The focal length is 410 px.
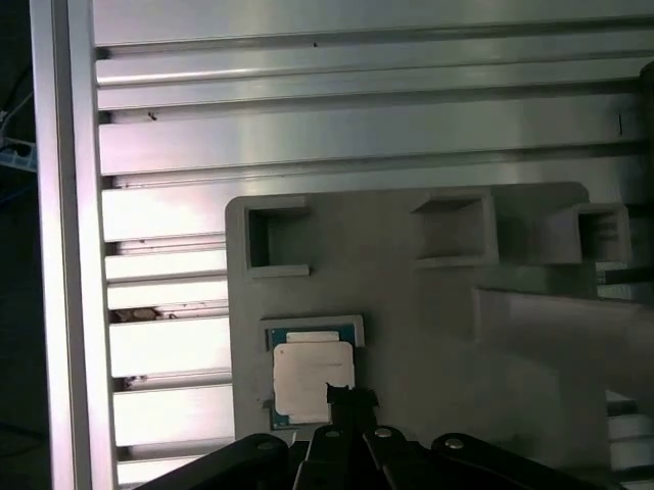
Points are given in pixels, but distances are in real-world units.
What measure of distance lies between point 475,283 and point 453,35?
0.509 feet

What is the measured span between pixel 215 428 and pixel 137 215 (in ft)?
0.438

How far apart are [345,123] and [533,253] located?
0.136 metres

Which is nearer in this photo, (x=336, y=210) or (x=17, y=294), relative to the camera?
(x=336, y=210)

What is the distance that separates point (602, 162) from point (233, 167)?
22.8 cm

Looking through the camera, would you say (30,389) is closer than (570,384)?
No

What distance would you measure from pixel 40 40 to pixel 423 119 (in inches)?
9.34

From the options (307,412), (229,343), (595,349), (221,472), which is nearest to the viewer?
(221,472)

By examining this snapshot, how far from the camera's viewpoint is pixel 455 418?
0.234 meters

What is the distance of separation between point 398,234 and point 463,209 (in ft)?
0.127

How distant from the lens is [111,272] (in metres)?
0.238

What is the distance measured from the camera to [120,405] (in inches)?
9.24

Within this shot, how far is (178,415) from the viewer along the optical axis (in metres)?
0.236

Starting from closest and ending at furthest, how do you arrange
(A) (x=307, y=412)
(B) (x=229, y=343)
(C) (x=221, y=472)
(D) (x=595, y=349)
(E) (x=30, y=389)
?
1. (C) (x=221, y=472)
2. (D) (x=595, y=349)
3. (A) (x=307, y=412)
4. (B) (x=229, y=343)
5. (E) (x=30, y=389)

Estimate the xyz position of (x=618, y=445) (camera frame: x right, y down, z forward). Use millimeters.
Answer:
(178, 118, 242)

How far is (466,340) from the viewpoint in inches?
9.29

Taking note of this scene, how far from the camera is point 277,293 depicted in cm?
23.4

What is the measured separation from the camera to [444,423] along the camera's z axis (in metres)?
0.234

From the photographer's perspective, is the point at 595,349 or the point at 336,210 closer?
the point at 595,349

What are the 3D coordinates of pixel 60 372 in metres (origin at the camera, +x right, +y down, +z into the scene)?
(-0.154, 0.071, 0.233)

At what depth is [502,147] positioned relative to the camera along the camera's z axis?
0.248 metres

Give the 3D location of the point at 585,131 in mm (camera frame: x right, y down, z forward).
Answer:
(162, -75, 250)

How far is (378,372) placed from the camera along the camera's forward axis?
23.4 cm
